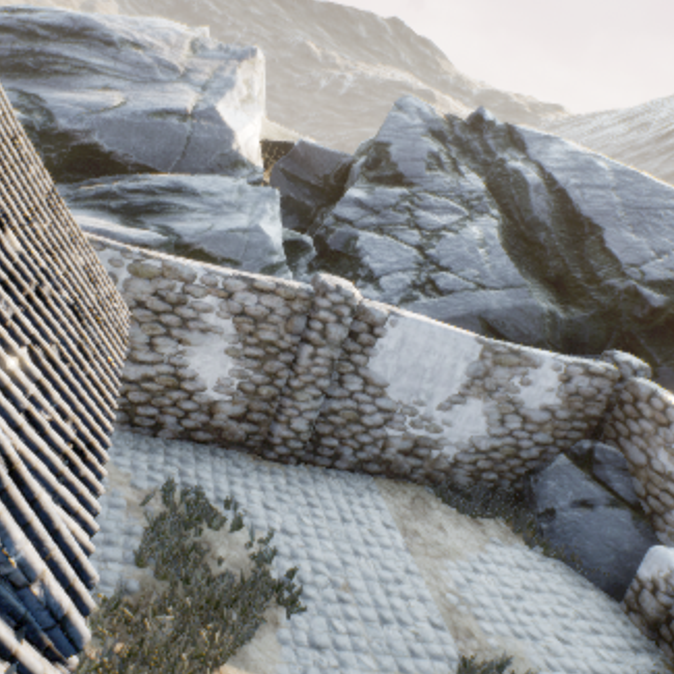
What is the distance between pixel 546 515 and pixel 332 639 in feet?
18.2

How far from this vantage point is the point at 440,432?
39.9 feet

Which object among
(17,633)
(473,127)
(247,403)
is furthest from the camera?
(473,127)

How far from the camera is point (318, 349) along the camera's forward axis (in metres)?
10.8

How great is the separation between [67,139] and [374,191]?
8.20m

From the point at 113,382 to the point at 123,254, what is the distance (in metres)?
4.52

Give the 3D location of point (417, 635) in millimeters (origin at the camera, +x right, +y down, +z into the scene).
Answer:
(989, 3719, 8728)

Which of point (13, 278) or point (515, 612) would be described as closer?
point (13, 278)

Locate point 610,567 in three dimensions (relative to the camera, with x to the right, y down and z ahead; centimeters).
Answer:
(446, 373, 1146)

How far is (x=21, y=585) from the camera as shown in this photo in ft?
9.48

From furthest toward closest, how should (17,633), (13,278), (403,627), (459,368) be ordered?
1. (459,368)
2. (403,627)
3. (13,278)
4. (17,633)

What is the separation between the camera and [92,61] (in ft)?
65.6

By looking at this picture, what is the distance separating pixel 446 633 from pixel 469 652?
340mm

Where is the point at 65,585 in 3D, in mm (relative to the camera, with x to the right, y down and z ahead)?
(-1295, 1166, 3183)

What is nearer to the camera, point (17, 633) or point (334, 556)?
point (17, 633)

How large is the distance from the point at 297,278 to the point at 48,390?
1165cm

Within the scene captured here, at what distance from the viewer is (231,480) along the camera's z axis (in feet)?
34.3

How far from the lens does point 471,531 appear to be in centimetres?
1156

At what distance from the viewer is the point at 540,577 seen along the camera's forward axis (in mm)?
10993

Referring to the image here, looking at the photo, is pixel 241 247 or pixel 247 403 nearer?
pixel 247 403

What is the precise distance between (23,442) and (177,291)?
641 cm

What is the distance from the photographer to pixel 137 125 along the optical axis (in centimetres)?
1731

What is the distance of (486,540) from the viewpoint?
1147 centimetres
